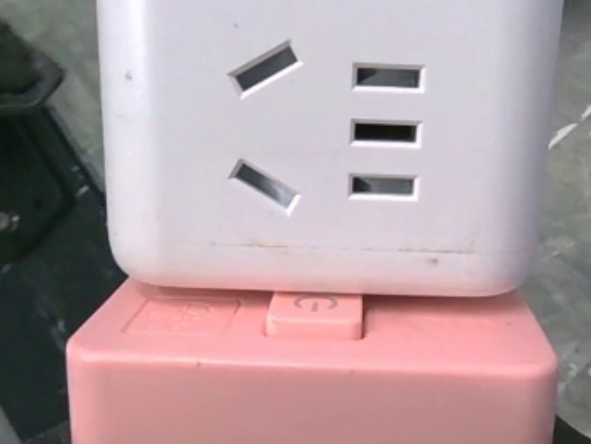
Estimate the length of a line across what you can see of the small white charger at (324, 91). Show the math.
Physical size ≈ 5.4 cm
Edge pixels: (102, 91), (552, 91)
Apparent size = 552 − 102 = 450 px
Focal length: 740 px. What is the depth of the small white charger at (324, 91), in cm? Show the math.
Distance from the camera = focal length × physical size ÷ apparent size = 740 × 5.4 ÷ 450 = 8.9 cm
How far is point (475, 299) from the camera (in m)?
0.101
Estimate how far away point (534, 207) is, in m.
0.093
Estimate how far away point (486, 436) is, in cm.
8.6
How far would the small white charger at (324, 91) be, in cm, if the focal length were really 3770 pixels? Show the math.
Distance from the camera = focal length × physical size ÷ apparent size = 3770 × 5.4 ÷ 450 = 45.2 cm
